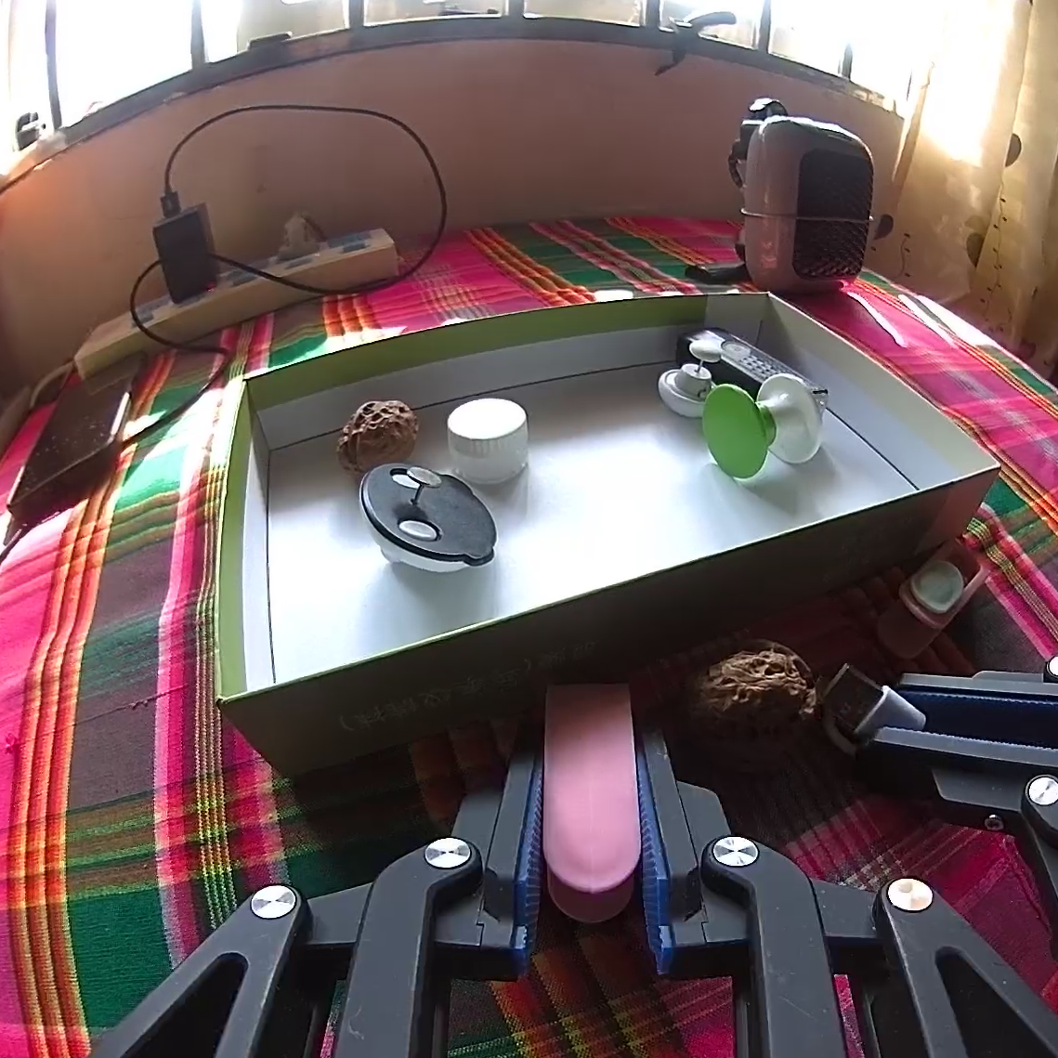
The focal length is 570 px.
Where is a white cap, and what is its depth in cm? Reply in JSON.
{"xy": [487, 438], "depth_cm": 17.5}
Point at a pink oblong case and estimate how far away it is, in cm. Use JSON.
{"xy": [588, 801], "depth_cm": 9.8}
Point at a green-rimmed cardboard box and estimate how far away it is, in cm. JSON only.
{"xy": [420, 698], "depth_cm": 11.4}
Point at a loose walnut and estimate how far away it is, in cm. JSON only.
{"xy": [750, 689], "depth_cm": 11.4}
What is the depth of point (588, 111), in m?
0.392
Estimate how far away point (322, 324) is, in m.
0.287
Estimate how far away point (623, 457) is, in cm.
20.2
